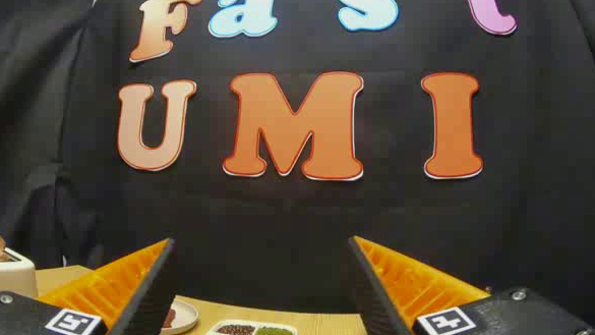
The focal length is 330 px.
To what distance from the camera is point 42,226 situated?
96.4 centimetres

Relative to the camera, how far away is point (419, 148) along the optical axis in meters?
0.787

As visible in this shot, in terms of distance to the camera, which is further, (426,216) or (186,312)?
(426,216)

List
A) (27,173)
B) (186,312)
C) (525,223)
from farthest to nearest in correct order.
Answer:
(27,173), (525,223), (186,312)

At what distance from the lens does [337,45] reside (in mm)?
866

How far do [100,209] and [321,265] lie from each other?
0.799 meters

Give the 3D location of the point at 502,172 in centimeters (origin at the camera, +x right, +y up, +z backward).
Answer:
(52.1, -4.1, -73.7)

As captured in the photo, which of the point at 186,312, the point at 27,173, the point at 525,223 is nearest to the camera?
the point at 186,312

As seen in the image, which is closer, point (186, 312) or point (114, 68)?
point (186, 312)

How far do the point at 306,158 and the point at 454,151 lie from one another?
0.375 metres

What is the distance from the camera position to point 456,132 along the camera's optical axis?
0.773m

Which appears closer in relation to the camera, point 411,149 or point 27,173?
point 411,149

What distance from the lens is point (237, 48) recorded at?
0.941 meters

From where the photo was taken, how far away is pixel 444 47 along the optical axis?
80.1 centimetres

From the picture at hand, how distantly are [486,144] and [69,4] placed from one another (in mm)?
1656

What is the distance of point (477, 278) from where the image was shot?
0.720m

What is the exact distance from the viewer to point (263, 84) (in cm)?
89.5

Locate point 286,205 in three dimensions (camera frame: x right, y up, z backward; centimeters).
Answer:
(-2.7, -11.1, -84.5)

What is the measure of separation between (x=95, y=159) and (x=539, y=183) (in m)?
1.403

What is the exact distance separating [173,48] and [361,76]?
2.127 ft

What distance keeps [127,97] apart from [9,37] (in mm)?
545

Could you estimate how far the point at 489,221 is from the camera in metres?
0.732

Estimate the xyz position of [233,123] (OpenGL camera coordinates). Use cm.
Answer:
(-17.8, 13.7, -90.9)
